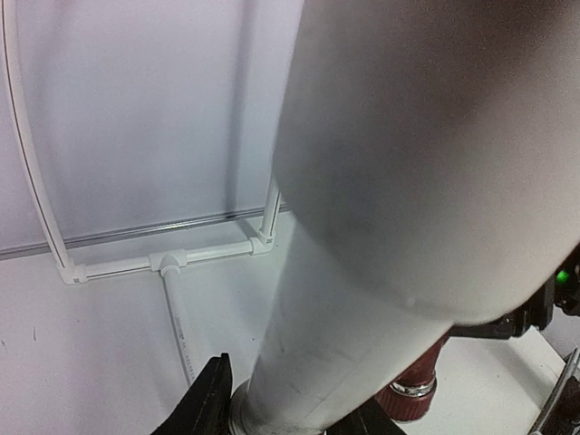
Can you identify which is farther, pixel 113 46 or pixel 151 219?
pixel 151 219

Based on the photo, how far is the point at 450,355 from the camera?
472 millimetres

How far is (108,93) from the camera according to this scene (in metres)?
0.427

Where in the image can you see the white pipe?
(362, 273)

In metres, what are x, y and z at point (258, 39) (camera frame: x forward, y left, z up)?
(0.489, 0.042, 0.306)

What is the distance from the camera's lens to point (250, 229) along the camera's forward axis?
2.154ft

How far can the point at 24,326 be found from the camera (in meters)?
0.354

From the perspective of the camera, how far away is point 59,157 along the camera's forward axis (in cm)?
44.0

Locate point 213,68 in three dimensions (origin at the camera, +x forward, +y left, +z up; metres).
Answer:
(0.487, 0.119, 0.248)

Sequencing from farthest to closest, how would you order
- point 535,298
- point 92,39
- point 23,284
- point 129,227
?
1. point 129,227
2. point 23,284
3. point 92,39
4. point 535,298

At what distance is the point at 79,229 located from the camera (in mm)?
535

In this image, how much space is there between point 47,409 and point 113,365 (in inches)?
4.95

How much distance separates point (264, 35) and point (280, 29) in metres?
0.033

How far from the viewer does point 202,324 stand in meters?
0.452

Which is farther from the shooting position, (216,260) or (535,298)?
(216,260)

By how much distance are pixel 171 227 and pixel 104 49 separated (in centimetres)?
37.2

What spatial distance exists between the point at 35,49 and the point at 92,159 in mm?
223

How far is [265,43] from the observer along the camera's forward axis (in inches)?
19.66
